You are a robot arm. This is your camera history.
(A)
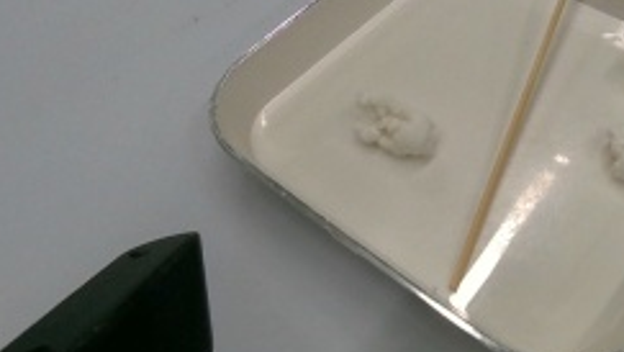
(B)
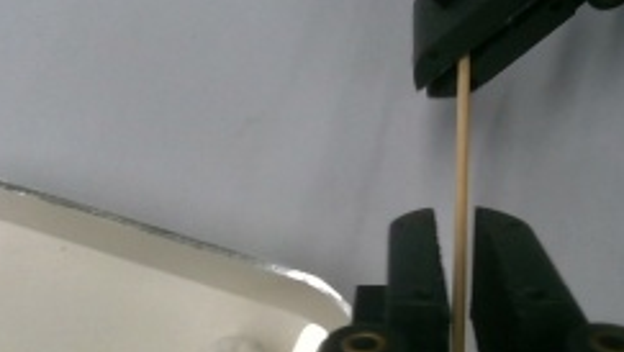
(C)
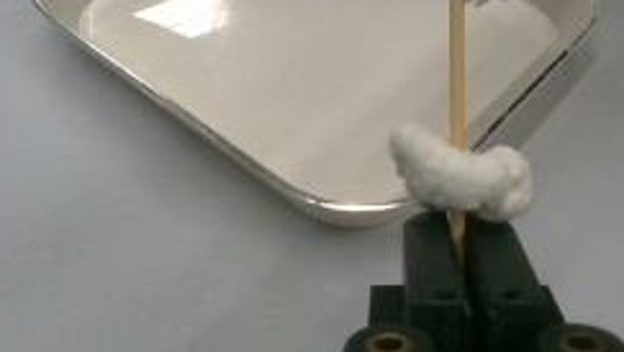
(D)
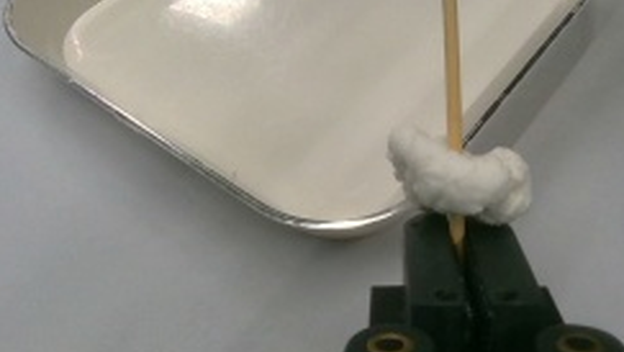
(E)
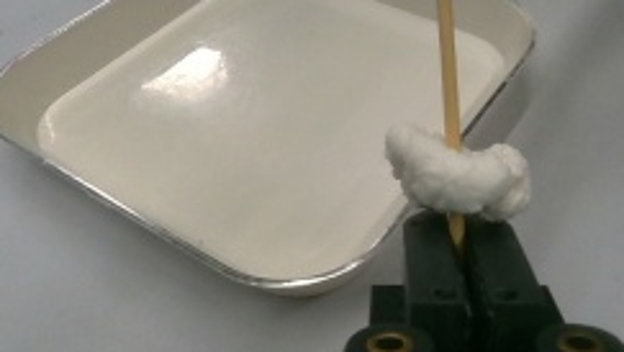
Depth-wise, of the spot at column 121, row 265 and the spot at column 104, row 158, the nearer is the spot at column 121, row 265.
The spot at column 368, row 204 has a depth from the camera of 175 millimetres.
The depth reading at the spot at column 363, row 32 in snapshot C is 206 millimetres.
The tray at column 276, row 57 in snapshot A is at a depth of 203 millimetres.
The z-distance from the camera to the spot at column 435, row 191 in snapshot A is 173 millimetres.
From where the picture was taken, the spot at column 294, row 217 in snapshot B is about 161 millimetres away.
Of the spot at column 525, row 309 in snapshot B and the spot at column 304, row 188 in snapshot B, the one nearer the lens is the spot at column 525, row 309 in snapshot B.
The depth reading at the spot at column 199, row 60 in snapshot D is 190 millimetres.
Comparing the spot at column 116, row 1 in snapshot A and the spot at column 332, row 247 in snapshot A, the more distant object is the spot at column 116, row 1 in snapshot A.
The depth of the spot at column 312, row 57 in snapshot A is 212 millimetres.
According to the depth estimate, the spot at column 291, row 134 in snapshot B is 170 millimetres from the camera.
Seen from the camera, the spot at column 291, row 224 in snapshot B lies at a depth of 160 millimetres.
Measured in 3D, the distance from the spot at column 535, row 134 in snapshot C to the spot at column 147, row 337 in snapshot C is 132 millimetres.
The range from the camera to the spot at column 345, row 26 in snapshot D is 191 millimetres.
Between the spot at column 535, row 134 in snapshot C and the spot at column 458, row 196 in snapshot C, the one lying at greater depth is the spot at column 535, row 134 in snapshot C.
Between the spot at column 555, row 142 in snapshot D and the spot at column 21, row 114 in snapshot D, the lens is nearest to the spot at column 555, row 142 in snapshot D.
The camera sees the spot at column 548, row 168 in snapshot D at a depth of 151 millimetres.
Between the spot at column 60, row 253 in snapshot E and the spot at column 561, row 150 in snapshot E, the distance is 163 millimetres.
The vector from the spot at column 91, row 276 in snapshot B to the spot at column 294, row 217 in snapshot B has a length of 58 millimetres.
